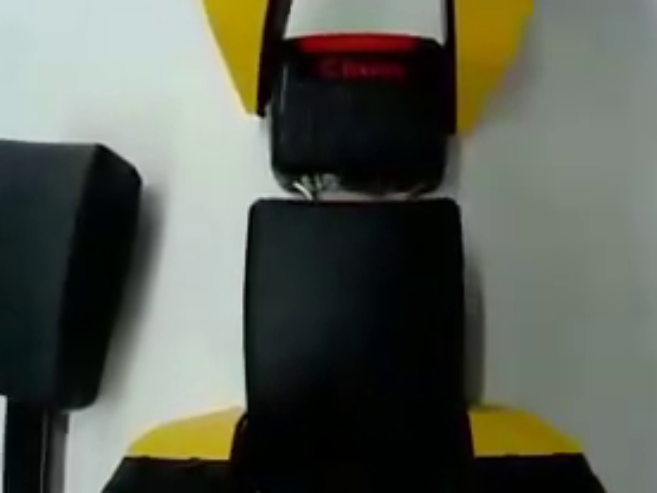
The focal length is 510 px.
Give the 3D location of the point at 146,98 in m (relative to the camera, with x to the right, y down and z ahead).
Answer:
(-0.063, -0.049, 0.160)

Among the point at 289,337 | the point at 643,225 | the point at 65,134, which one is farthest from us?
the point at 65,134

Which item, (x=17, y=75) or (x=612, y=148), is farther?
(x=17, y=75)

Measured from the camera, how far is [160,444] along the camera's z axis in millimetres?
89

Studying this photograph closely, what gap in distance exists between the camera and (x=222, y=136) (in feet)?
0.506

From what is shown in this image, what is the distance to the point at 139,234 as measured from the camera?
5.80 inches

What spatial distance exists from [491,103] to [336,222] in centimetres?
7.7

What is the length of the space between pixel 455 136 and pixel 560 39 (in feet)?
0.197

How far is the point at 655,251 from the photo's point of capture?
135 mm

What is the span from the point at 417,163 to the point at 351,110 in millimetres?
23

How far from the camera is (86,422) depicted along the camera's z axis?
0.133 meters

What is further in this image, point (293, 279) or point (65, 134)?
point (65, 134)

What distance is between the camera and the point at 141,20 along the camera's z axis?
0.171 metres

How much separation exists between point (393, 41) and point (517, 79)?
51 mm

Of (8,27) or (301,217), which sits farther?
(8,27)

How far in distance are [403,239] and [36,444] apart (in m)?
0.123

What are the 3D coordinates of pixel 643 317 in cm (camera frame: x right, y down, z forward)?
(9.4, 2.5, 13.0)

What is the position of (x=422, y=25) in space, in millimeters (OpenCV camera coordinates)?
(33, -76, 161)

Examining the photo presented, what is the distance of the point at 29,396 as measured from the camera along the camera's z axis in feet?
0.377

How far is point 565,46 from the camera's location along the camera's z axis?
156 millimetres

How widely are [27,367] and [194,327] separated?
49 mm

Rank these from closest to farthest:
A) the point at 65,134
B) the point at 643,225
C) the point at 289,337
the point at 289,337, the point at 643,225, the point at 65,134

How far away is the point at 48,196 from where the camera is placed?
0.119 m
